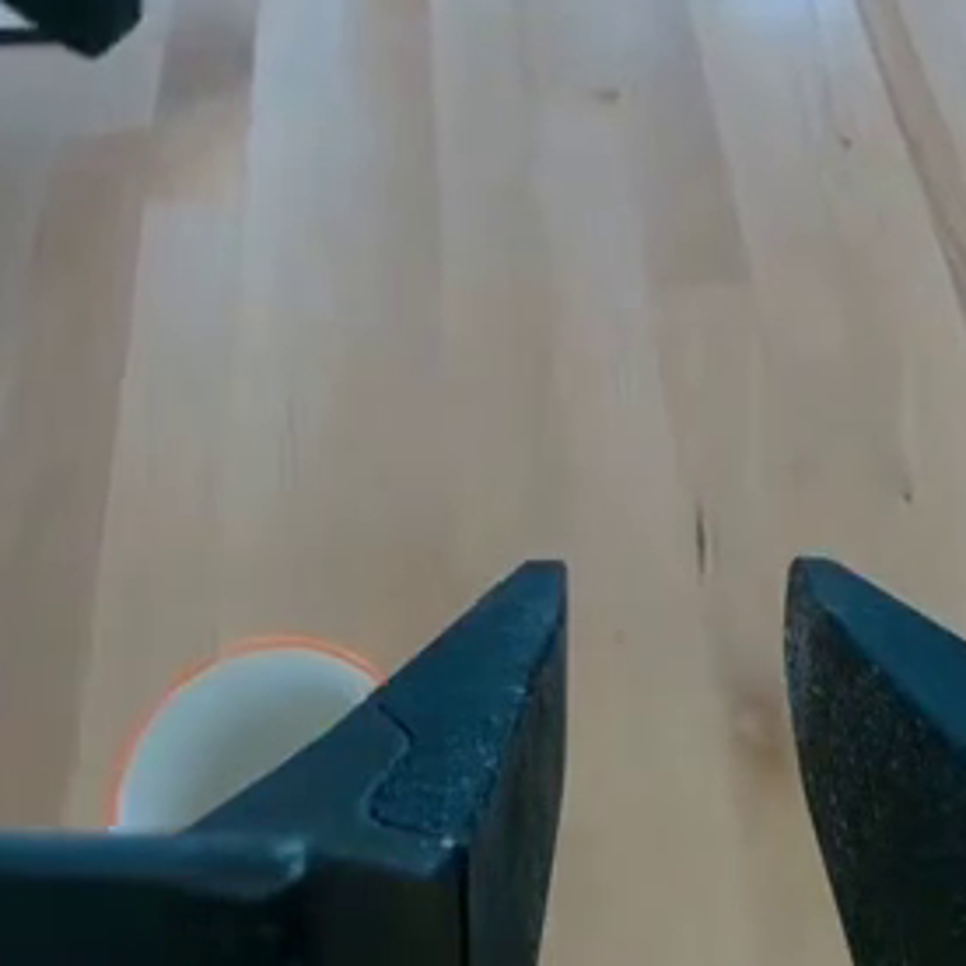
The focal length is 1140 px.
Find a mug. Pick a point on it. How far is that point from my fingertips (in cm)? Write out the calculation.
Where the fingertips would meet: at (671, 602), depth ~ 11.0 cm
Mug: at (264, 701), depth ~ 32.6 cm
Ahead = object depth - fingertip depth = 32.6 - 11.0 = 21.6 cm
Right of the fingertips ~ -9.7 cm
Down from the fingertips ~ 6.7 cm
Straight-line distance = sqrt(ahead**2 + right**2 + down**2) = sqrt(21.6**2 + (-9.7)**2 + 6.7**2) = 24.6 cm
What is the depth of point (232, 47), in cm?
60.2
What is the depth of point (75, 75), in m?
0.587
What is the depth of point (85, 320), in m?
0.506
